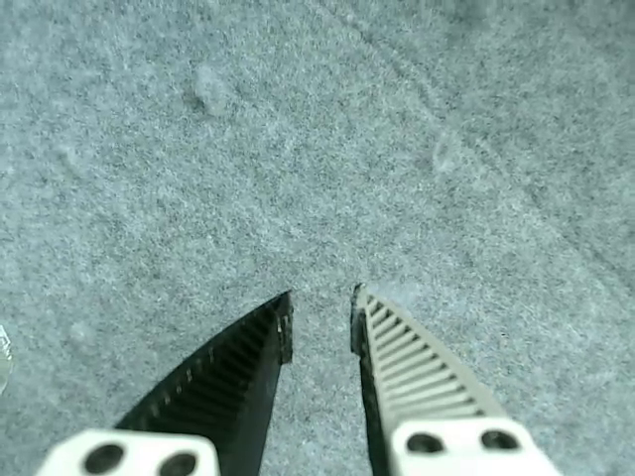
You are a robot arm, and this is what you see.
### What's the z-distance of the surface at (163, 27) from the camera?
17.8 cm.

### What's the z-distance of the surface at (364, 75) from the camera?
17.8 cm.

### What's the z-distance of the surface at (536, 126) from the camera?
17.8 cm.

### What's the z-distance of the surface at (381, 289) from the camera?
19.4 cm.

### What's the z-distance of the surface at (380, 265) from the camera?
19.2 cm.

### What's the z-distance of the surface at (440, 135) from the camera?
18.0 cm.

